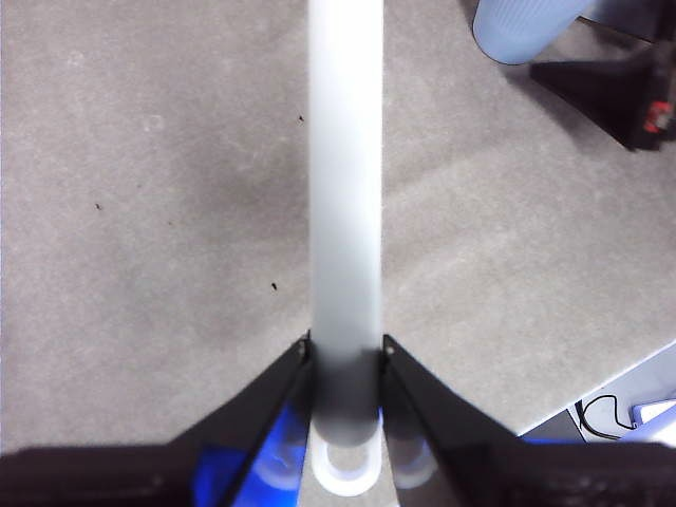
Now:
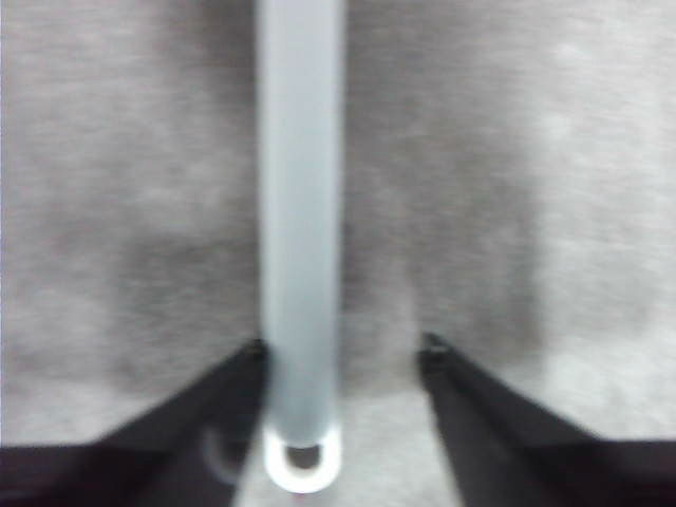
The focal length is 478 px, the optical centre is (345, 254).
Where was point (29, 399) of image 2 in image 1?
[216, 256]
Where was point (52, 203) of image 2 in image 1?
[204, 183]
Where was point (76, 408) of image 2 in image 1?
[235, 255]
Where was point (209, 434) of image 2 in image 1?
on the gripper
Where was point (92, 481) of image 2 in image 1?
on the gripper
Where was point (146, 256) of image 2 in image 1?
[245, 192]
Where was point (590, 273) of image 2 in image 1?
[419, 152]
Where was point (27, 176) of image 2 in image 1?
[192, 176]
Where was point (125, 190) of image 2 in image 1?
[230, 171]
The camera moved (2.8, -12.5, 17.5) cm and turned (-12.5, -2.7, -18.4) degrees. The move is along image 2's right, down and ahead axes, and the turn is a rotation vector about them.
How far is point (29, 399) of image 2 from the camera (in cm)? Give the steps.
Same point in image 1: (216, 256)
Lens distortion: small
Corrected for the turn = (216, 256) rotated by (12.5, 2.7, 18.4) degrees = (259, 114)
Parallax in y = 114 - 399 = -285 px
Pixels from centre = 114 - 254 = -140 px
Depth = (focal length · move down - pixels from centre · move ahead) / parallax = (478 · (-12.5) - (-140) · 17.5) / (-285) = (-5975 - (-2450)) / (-285) = -3525 / (-285) = 12.4 cm
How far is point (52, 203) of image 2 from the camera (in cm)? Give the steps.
Same point in image 1: (204, 183)
Lens distortion: small
Corrected for the turn = (204, 183) rotated by (12.5, 2.7, 18.4) degrees = (268, 33)
Parallax in x = 268 - 52 = 216 px
Pixels from centre = 268 - 345 = -77 px
Depth = (focal length · move right - pixels from centre · move ahead) / parallax = (478 · 2.8 - (-77) · 17.5) / 216 = (1338.4 - (-1347.5)) / 216 = 2685.9 / 216 = 12.4 cm
